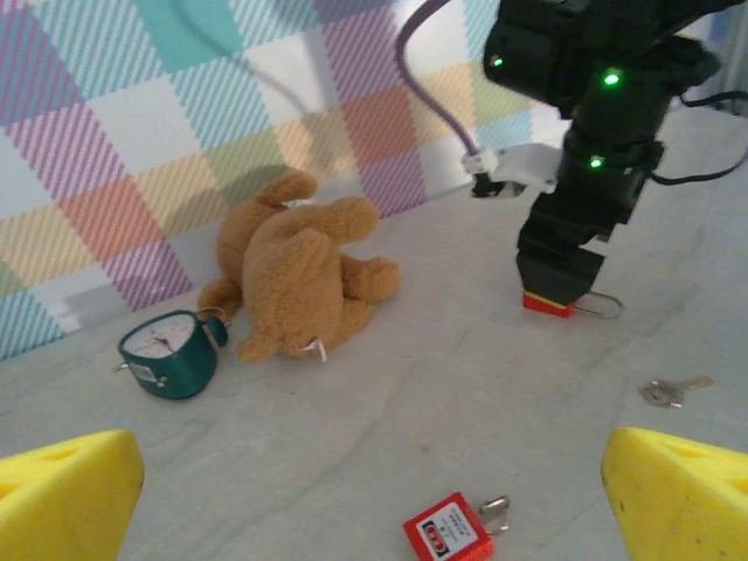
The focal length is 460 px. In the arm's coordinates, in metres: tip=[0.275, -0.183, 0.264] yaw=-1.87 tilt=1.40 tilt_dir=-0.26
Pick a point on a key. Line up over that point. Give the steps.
Key: pixel (660, 392)
Spot straight below the gripper: below the image
Error right in the image ≈ 0.185 m
Error up in the image ≈ 0.181 m
Image right, in the arm's axes = (cos(yaw), sin(yaw)) = (cos(-1.87), sin(-1.87)) = (-0.295, -0.956)
Image up, in the arm's axes = (-sin(yaw), cos(yaw)) = (0.956, -0.295)
Move = error right · image right + error up · image up = 0.185 · (-0.295, -0.956) + 0.181 · (0.956, -0.295) = (0.118, -0.230) m
Target = tip + move = (0.275, -0.183) + (0.118, -0.230) = (0.393, -0.413) m
Distance to move = √(0.118² + (-0.230)²) = 0.259 m
Lined up before the move (within 0.02 m)? 0.259 ≥ 0.02, so no
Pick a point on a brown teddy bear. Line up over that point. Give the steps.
Brown teddy bear: pixel (307, 295)
Spot straight below the gripper: below the image
Error right in the image ≈ -0.087 m
Error up in the image ≈ 0.278 m
Image right, in the arm's axes = (cos(yaw), sin(yaw)) = (cos(-1.87), sin(-1.87)) = (-0.295, -0.956)
Image up, in the arm's axes = (-sin(yaw), cos(yaw)) = (0.956, -0.295)
Move = error right · image right + error up · image up = -0.087 · (-0.295, -0.956) + 0.278 · (0.956, -0.295) = (0.291, 0.001) m
Target = tip + move = (0.275, -0.183) + (0.291, 0.001) = (0.566, -0.182) m
Distance to move = √(0.291² + 0.001²) = 0.291 m
Lined up before the move (within 0.02 m)? 0.291 ≥ 0.02, so no
